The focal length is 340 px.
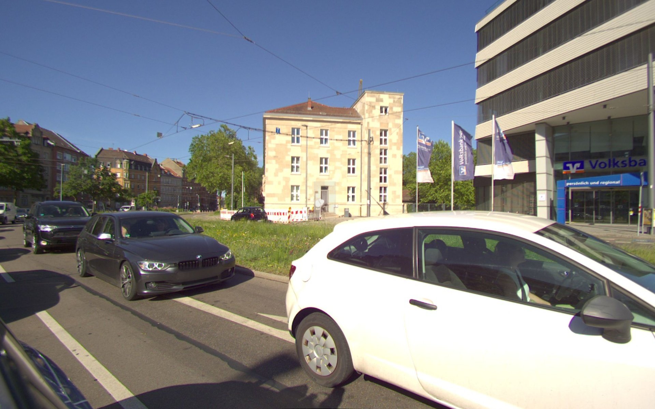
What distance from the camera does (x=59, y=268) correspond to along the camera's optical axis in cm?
834

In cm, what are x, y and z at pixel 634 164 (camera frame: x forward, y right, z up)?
(2586, 2367, 286)

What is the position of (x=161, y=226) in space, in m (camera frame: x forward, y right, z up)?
(7.45, -3.53, -0.50)

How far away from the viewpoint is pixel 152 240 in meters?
5.95

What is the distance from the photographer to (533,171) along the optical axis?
101 ft

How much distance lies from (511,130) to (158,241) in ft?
108

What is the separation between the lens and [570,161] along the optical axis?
28.5 meters

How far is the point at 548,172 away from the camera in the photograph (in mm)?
28623

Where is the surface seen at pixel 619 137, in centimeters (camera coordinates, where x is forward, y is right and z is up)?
(2674, 2329, 507)

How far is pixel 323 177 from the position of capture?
42793 millimetres

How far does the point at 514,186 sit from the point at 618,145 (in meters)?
8.60

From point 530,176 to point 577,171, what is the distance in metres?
3.77

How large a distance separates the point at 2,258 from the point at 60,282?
17.6ft

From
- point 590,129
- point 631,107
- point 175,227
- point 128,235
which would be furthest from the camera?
point 590,129

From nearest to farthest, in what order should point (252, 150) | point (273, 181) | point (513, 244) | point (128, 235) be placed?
point (513, 244) < point (128, 235) < point (273, 181) < point (252, 150)

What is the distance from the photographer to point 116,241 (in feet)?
19.6

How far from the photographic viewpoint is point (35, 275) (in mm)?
7482

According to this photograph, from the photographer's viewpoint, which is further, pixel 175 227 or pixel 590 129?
pixel 590 129

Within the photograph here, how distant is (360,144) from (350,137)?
60.0 inches

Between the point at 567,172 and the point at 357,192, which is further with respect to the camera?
the point at 357,192

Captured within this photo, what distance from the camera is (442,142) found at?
69.1 meters

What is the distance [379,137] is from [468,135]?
20.3 meters

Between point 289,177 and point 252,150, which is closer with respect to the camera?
point 289,177
